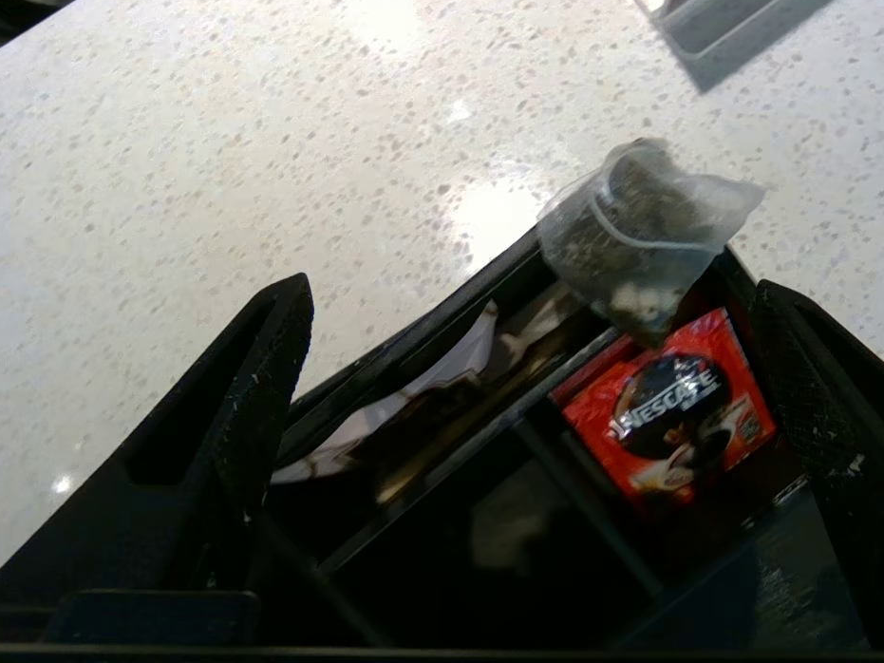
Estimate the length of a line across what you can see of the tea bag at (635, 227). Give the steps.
Real size ≈ 4.3 cm
Edges: (584, 300), (679, 167)
Apparent size = √((679 − 584)² + (300 − 167)²) = 163 px
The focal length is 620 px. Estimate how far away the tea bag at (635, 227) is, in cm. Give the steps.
Distance = focal length × real size ÷ apparent size = 620 × 4.3 ÷ 163 = 16.4 cm
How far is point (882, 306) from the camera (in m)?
0.265
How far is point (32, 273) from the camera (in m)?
0.301
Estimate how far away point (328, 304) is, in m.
0.287
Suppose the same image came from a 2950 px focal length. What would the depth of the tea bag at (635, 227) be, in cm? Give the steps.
Distance = focal length × real size ÷ apparent size = 2950 × 4.3 ÷ 163 = 77.8 cm
